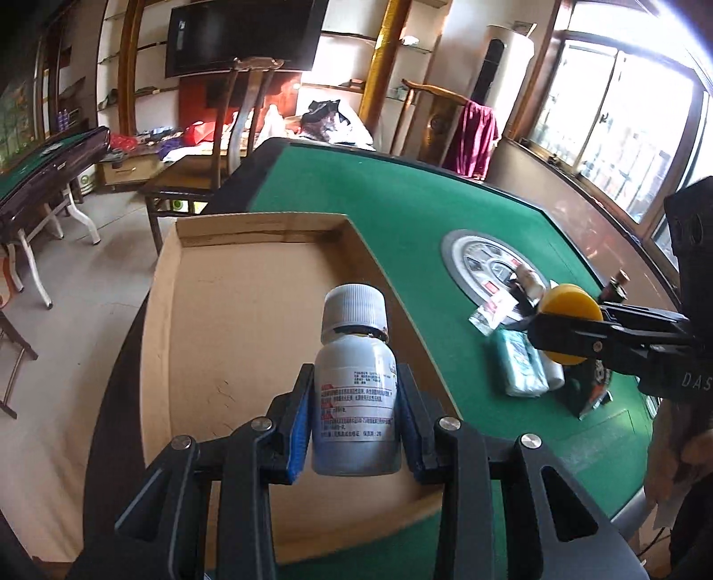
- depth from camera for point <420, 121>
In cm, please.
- About 124.3cm.
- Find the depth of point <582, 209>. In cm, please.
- About 113.9cm.
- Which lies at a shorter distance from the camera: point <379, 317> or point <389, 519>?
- Point <379, 317>.
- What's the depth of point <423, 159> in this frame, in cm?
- About 121.0cm.
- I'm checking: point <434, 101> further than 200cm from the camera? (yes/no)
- No.
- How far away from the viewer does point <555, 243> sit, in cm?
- About 56.9cm.
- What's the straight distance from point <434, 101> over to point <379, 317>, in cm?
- About 138.1cm.
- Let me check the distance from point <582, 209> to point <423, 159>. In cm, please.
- About 101.5cm.
